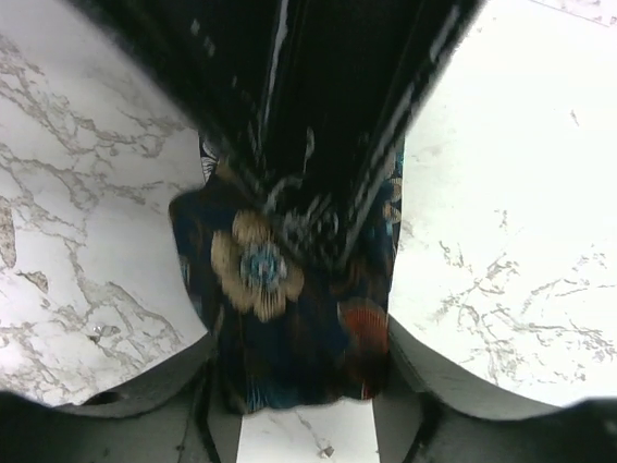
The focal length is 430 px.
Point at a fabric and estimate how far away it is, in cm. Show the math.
Position in the image: (300, 332)
Edge pixels: (183, 277), (391, 281)
Size in pixels = sqrt((391 - 183)^2 + (281 - 277)^2) = 208 px
Real size ≈ 5.4 cm
Distance = focal length * real size / size in pixels = 430 * 5.4 / 208 = 11.2 cm
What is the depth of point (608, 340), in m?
0.161
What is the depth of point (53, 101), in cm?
13.3
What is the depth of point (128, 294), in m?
0.154
